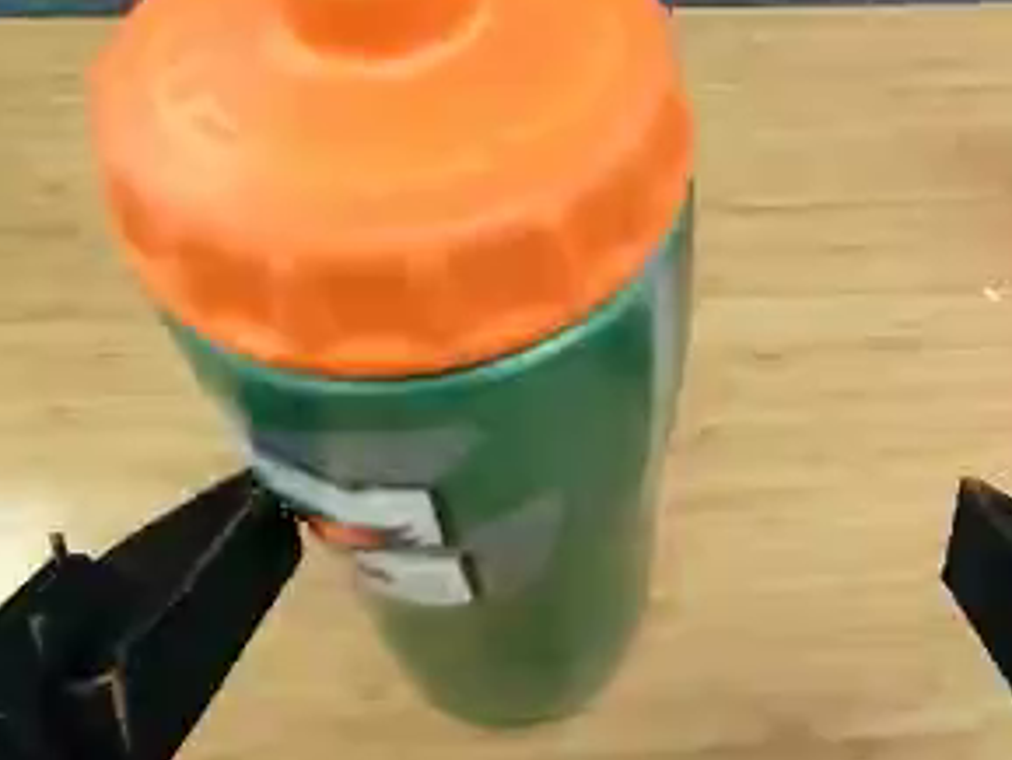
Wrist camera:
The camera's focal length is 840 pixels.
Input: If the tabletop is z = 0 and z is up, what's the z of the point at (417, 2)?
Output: 8.1 inches
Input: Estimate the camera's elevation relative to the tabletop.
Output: 9.9 inches
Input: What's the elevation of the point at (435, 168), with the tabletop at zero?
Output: 7.8 inches
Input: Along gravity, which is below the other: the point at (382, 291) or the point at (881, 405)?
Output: the point at (881, 405)
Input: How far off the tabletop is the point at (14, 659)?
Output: 5.1 inches
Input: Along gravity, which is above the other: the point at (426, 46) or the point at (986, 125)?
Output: the point at (426, 46)
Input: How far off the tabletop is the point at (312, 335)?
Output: 7.3 inches
